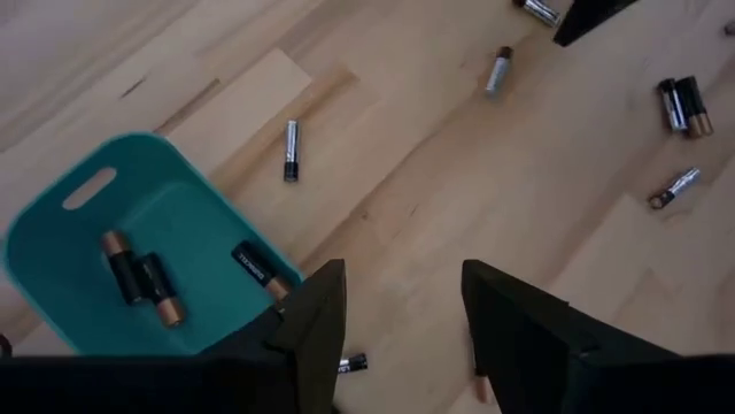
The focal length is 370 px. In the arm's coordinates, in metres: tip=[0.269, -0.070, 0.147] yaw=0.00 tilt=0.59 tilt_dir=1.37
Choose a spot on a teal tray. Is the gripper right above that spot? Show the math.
Teal tray: pixel (126, 253)
Spot straight below the gripper: (357, 287)
Gap right in the picture ≈ -0.151 m
Gap up in the picture ≈ 0.022 m
Picture right, in the arm's axes = (cos(yaw), sin(yaw)) = (cos(0.00), sin(0.00)) = (1.000, 0.000)
Picture up, in the arm's axes = (-sin(yaw), cos(yaw)) = (0.000, 1.000)
Move = gap right * picture right + gap up * picture up = -0.151 * (1.000, 0.000) + 0.022 * (0.000, 1.000) = (-0.151, 0.022) m
Target = tip + move = (0.269, -0.070) + (-0.151, 0.022) = (0.118, -0.048) m
Length of the move = sqrt((-0.151)^2 + 0.022^2) = 0.153 m
Lined up (within 0.02 m)? 0.153 >= 0.02, so no
